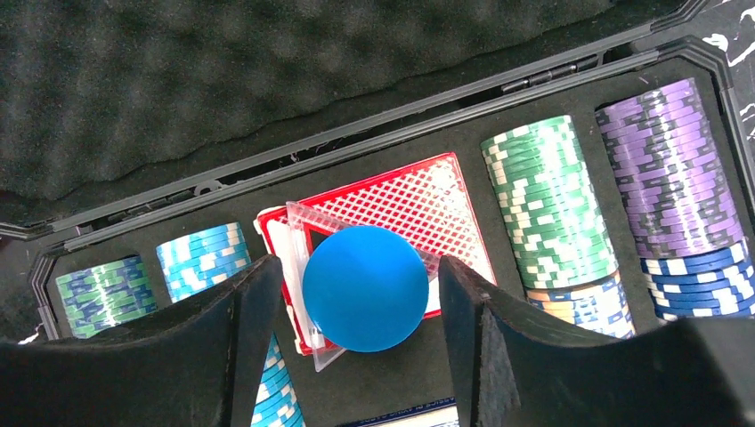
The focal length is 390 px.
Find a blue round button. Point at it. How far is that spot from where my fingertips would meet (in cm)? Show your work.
Where the fingertips would meet: pixel (357, 263), depth ~ 14.9 cm
Blue round button: pixel (365, 285), depth ~ 15.0 cm
Forward = object depth - fingertip depth = 15.0 - 14.9 = 0.1 cm
Right of the fingertips ~ 0.3 cm
Down from the fingertips ~ 0.9 cm
Distance = sqrt(forward**2 + right**2 + down**2) = sqrt(0.1**2 + 0.3**2 + 0.9**2) = 1.0 cm
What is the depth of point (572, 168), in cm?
15.2
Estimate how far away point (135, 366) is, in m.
0.06
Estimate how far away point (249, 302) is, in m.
0.11
